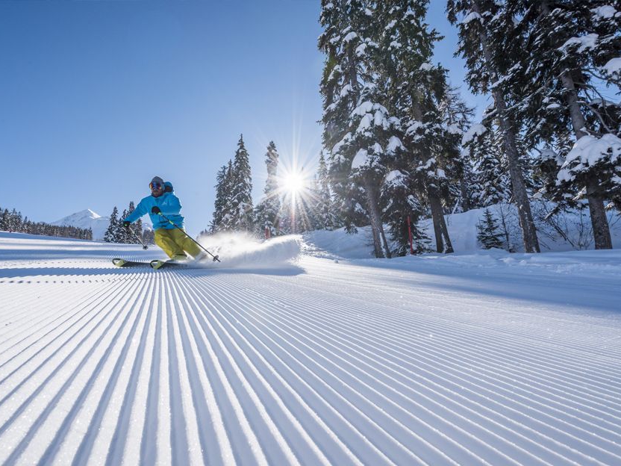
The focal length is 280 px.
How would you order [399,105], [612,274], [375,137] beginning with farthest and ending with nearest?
[399,105], [375,137], [612,274]

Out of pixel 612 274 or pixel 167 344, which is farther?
pixel 612 274

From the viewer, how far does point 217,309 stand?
99.7 inches

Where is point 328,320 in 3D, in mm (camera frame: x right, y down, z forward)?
(134, 717, 2312)

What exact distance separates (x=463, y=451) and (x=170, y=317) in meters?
2.08

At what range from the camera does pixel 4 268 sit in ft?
15.3

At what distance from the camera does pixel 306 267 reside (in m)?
7.03

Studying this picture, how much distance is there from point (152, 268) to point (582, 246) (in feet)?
55.7

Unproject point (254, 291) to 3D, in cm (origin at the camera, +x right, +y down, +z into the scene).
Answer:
(-74, 76, 358)

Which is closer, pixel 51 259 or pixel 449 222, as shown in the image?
pixel 51 259

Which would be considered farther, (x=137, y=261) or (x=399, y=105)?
(x=399, y=105)

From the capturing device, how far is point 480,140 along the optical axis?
12.1 m

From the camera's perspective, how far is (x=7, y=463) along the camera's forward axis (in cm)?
66

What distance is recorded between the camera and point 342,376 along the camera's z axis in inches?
51.6

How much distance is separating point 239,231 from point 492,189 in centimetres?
2436

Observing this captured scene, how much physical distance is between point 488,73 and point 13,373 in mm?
15552

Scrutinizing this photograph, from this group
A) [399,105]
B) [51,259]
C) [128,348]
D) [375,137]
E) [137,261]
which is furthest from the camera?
[399,105]

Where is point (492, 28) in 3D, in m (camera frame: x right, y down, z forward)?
(6.79, -7.65, 10.91)

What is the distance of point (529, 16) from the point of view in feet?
32.4

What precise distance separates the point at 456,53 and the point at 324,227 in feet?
99.6

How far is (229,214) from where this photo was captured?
31176 millimetres

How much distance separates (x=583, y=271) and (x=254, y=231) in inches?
1111

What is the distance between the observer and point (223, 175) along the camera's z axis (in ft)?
130
